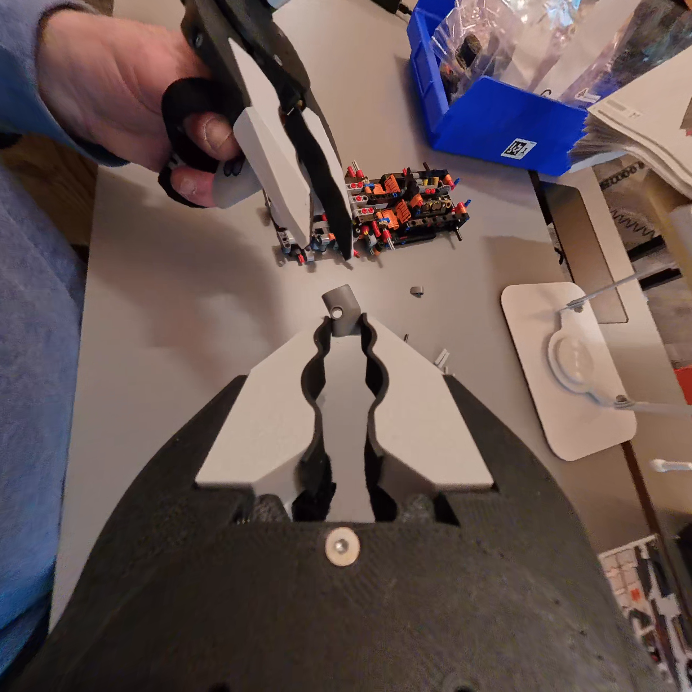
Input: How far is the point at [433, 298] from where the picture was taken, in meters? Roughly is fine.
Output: 0.35 meters.
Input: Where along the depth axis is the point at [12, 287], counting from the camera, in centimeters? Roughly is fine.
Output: 18 centimeters.
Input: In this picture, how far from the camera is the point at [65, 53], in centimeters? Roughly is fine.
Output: 16 centimeters.
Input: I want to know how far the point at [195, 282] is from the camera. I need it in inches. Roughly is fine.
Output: 11 inches.
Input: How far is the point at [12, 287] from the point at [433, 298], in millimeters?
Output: 356 millimeters.
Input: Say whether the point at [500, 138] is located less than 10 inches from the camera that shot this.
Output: Nope.
